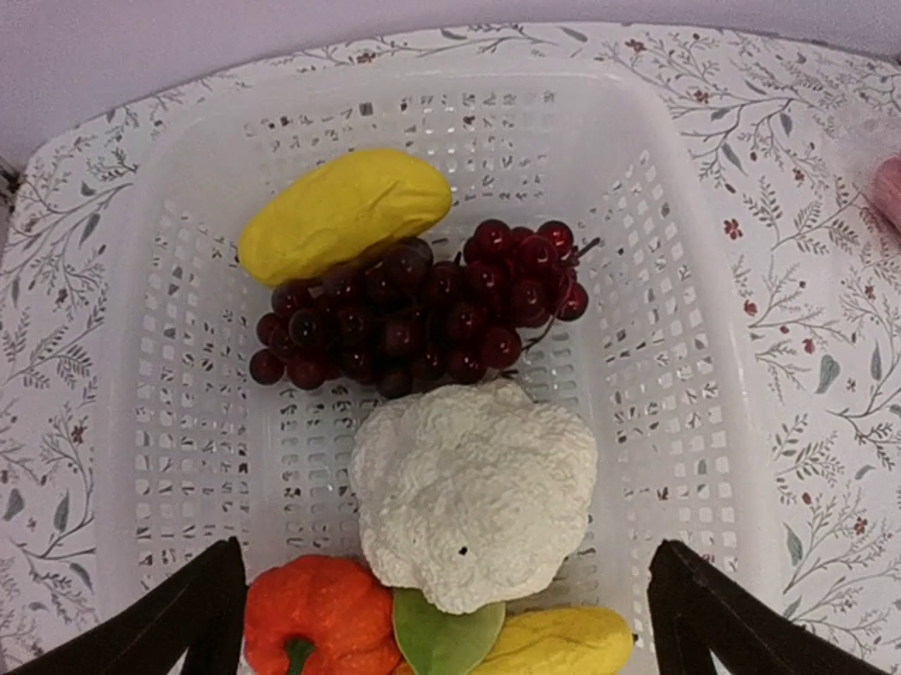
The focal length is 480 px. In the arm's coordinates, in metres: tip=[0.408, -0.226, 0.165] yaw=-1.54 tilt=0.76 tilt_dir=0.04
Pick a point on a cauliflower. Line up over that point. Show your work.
Cauliflower: pixel (473, 477)
Spot straight below the gripper: (451, 532)
Error right in the picture ≈ 0.010 m
Error up in the picture ≈ 0.022 m
Picture right, in the arm's axes = (cos(yaw), sin(yaw)) = (cos(-1.54), sin(-1.54)) = (0.031, -1.000)
Picture up, in the arm's axes = (-sin(yaw), cos(yaw)) = (1.000, 0.031)
Move = error right · picture right + error up · picture up = 0.010 · (0.031, -1.000) + 0.022 · (1.000, 0.031) = (0.022, -0.009) m
Goal = tip + move = (0.408, -0.226) + (0.022, -0.009) = (0.430, -0.235) m
Length of the move = √(0.022² + (-0.009)²) = 0.024 m
Already lined up (within 0.02 m)? 0.024 ≥ 0.02, so no
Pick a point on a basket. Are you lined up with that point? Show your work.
Basket: pixel (207, 456)
Spot straight below the gripper: (451, 532)
Error right in the picture ≈ -0.122 m
Error up in the picture ≈ 0.028 m
Picture right, in the arm's axes = (cos(yaw), sin(yaw)) = (cos(-1.54), sin(-1.54)) = (0.031, -1.000)
Picture up, in the arm's axes = (-sin(yaw), cos(yaw)) = (1.000, 0.031)
Move = error right · picture right + error up · picture up = -0.122 · (0.031, -1.000) + 0.028 · (1.000, 0.031) = (0.024, 0.123) m
Goal = tip + move = (0.408, -0.226) + (0.024, 0.123) = (0.432, -0.103) m
Length of the move = √(0.024² + 0.123²) = 0.125 m
Lined up (within 0.02 m)? 0.125 ≥ 0.02, so no
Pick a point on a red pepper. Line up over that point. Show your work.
Red pepper: pixel (317, 615)
Spot straight below the gripper: (451, 532)
Error right in the picture ≈ -0.057 m
Error up in the picture ≈ -0.041 m
Picture right, in the arm's axes = (cos(yaw), sin(yaw)) = (cos(-1.54), sin(-1.54)) = (0.031, -1.000)
Picture up, in the arm's axes = (-sin(yaw), cos(yaw)) = (1.000, 0.031)
Move = error right · picture right + error up · picture up = -0.057 · (0.031, -1.000) + (-0.041) · (1.000, 0.031) = (-0.043, 0.056) m
Goal = tip + move = (0.408, -0.226) + (-0.043, 0.056) = (0.365, -0.170) m
Length of the move = √((-0.043)² + 0.056²) = 0.071 m
Already lined up (within 0.02 m)? 0.071 ≥ 0.02, so no
